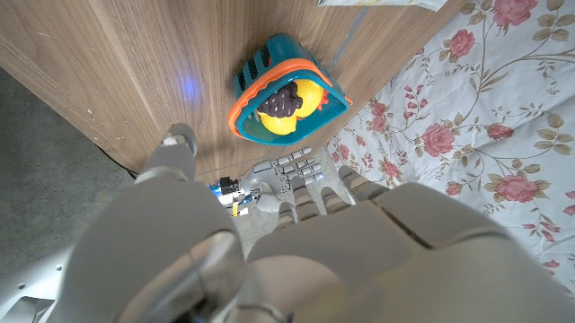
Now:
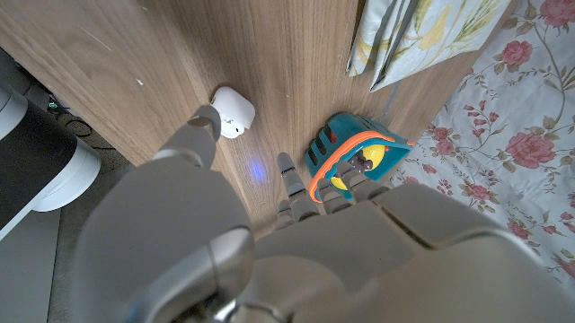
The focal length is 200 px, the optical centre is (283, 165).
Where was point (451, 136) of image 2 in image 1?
[386, 114]
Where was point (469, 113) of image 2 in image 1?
[407, 94]
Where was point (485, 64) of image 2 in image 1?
[435, 47]
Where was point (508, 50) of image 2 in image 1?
[457, 38]
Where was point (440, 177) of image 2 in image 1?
[367, 150]
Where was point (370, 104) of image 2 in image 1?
[321, 41]
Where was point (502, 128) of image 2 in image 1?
[426, 116]
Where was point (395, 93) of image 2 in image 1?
[350, 40]
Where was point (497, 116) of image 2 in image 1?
[426, 103]
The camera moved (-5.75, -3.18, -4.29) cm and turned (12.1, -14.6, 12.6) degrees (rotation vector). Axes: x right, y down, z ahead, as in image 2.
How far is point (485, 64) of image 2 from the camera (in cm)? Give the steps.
Match in image 1: (435, 47)
Lens distortion: small, but non-square pixels can throw off triangulation
Estimated depth: about 48.4 cm
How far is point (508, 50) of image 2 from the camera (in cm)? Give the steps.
Match in image 1: (457, 38)
Lens distortion: small, but non-square pixels can throw off triangulation
Estimated depth: about 44.0 cm
